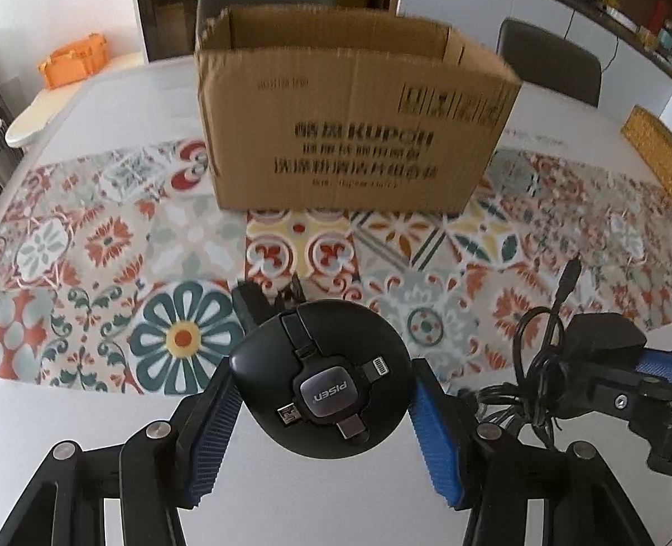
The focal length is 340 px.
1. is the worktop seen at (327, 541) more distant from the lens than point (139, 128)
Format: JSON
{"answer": false}
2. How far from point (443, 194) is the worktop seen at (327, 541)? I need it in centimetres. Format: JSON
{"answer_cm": 28.9}
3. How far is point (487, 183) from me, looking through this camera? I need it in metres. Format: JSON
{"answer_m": 0.361}
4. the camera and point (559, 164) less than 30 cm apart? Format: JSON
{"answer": false}
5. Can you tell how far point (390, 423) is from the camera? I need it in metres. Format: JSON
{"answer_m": 0.099}
